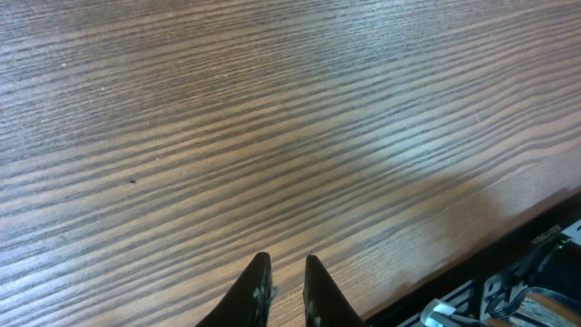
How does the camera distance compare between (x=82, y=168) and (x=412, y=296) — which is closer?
(x=82, y=168)

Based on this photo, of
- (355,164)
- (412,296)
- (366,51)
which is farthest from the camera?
(412,296)

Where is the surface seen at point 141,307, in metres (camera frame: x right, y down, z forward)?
(-0.088, 0.083, 0.170)

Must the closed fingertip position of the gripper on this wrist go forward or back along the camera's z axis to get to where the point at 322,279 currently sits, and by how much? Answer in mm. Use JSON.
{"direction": "back", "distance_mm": 21}

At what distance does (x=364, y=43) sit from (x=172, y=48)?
0.339 feet

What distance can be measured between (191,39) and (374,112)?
0.115 meters

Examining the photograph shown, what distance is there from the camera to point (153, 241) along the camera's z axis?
0.521 ft

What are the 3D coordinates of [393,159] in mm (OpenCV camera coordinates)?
(73, -4, 210)

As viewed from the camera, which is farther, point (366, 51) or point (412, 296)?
point (412, 296)

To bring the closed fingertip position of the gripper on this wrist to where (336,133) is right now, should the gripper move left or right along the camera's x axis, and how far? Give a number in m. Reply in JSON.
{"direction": "right", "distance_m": 0.029}

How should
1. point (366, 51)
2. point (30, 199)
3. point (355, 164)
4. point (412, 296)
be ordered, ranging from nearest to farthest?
point (30, 199) → point (366, 51) → point (355, 164) → point (412, 296)

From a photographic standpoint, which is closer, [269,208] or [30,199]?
[30,199]

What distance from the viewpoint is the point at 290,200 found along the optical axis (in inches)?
7.31

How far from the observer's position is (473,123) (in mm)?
232

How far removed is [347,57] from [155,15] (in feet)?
0.325

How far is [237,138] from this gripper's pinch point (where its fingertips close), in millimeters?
83

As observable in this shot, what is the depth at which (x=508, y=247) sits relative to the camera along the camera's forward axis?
0.310 meters

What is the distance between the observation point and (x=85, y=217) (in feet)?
0.461

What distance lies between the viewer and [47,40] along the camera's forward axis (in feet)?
0.368

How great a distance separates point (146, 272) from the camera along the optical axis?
0.164m

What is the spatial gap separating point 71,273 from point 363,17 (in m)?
0.204

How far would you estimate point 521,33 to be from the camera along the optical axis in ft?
0.711

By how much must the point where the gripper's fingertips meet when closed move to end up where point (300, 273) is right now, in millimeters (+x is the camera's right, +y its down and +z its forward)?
(8, 46, 118)

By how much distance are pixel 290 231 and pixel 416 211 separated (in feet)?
0.371

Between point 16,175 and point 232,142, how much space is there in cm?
9.3

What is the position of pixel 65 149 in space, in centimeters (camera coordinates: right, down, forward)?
(-9.9, -0.7, 12.7)

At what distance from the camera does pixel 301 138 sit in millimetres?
173
